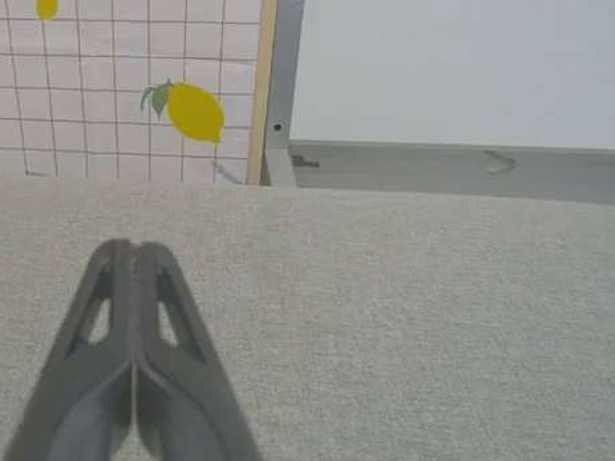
The camera's distance to point (441, 161) comes out to 127.1 centimetres.
Taking depth into account, point (303, 160) and point (441, 161) are 23.5 centimetres apart.
Between point (323, 202) and point (17, 109), the lens is nearest to point (323, 202).
Between point (303, 160) and point (116, 1), the one that comes first in depth is point (116, 1).
